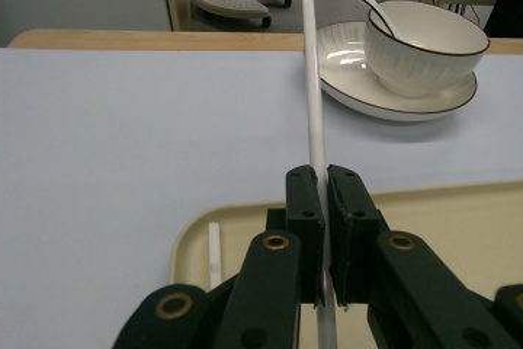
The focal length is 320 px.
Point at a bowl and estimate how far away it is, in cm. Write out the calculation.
Pixel: (423, 61)
Endpoints: (367, 33), (473, 69)
Span in the image = sqrt((473 - 367)**2 + (69 - 33)**2) = 112 px
Actual span ~ 9.8 cm
Depth = focal length * actual span / span in the image = 320 * 9.8 / 112 = 28.0 cm
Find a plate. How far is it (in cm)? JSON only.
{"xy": [350, 83], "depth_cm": 32.8}
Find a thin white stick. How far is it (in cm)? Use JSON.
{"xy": [327, 323], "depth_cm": 8.9}
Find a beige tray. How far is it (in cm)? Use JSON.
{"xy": [509, 231], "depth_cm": 22.6}
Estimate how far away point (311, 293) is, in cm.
8.0
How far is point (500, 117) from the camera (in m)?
0.328
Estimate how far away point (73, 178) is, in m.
0.225
